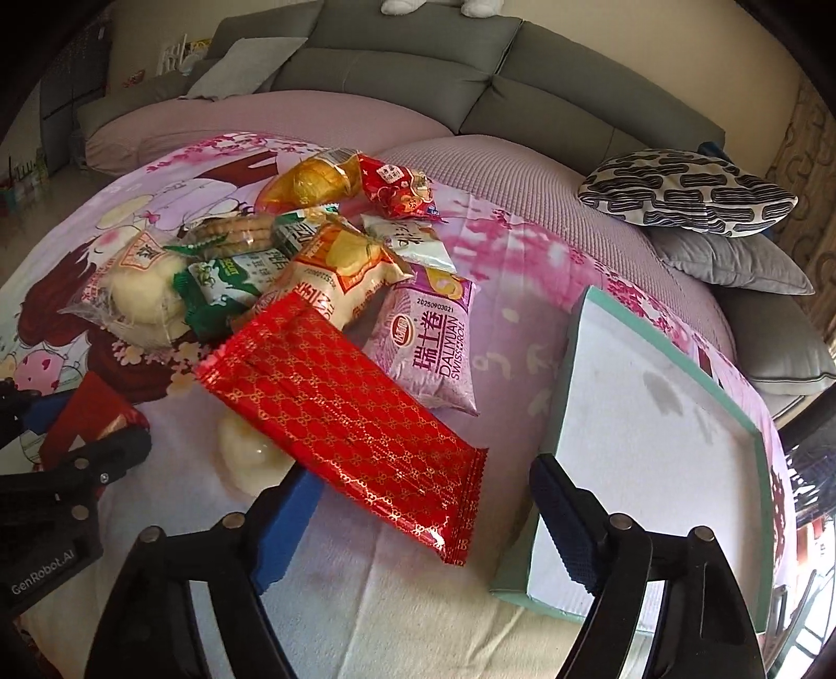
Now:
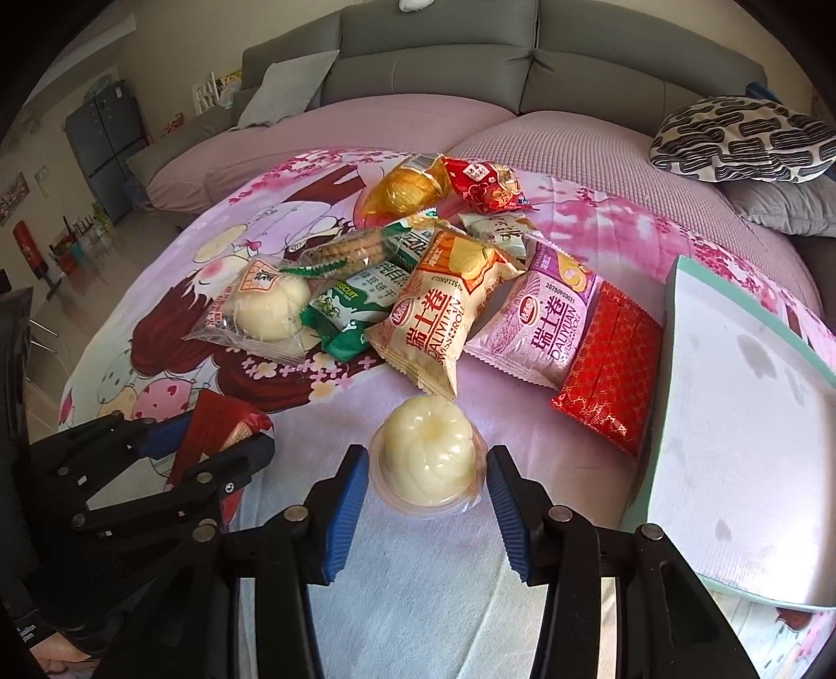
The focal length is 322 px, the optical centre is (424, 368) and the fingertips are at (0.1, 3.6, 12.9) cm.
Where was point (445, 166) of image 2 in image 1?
[360, 163]
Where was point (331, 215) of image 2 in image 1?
[234, 198]
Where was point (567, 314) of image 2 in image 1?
[448, 326]
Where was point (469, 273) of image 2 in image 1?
[346, 268]
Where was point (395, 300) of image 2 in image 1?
[266, 289]
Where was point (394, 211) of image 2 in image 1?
[296, 202]
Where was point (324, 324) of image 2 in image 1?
[195, 293]
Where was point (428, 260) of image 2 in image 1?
[306, 251]
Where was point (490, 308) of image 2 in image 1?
[368, 313]
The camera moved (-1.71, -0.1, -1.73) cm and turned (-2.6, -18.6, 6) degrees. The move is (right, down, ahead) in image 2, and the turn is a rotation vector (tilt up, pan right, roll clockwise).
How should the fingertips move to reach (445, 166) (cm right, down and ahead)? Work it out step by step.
Same point in image 1: (360, 163)
Lens distortion: significant, but it mostly cancels in the depth
Corrected for the turn = (360, 163) rotated by (2.6, 18.6, -6) degrees = (443, 149)
Parallax in y = 149 − 166 = -17 px
Pixels from centre = 149 − 368 = -219 px
Depth = (focal length × move down − pixels from centre × move ahead) ÷ parallax = (322 × (-0.1) − (-219) × (-1.73)) ÷ (-17) = (-32.2 − 378.87) ÷ (-17) = -411.07 ÷ (-17) = 24.2 cm
Right of the camera ≈ 1.9 cm
Down from the camera ≈ -17.7 cm
From the fingertips = (right, down, depth) − fingertips = (1.9, -17.7, 24.2) − (0.1, 3.6, 12.9) = (1.8, -21.3, 11.3) cm
If I closed now, would that point be between the fingertips? no
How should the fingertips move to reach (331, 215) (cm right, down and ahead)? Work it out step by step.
Same point in image 1: (234, 198)
Lens distortion: too large to triangulate
Depth by eye ≈ 28.2 cm
Right of the camera ≈ -9.1 cm
Down from the camera ≈ -15.0 cm
From the fingertips = (right, down, depth) − fingertips = (-9.1, -15.0, 28.2) − (0.1, 3.6, 12.9) = (-9.2, -18.6, 15.3) cm
If I closed now, would that point be between the fingertips? no
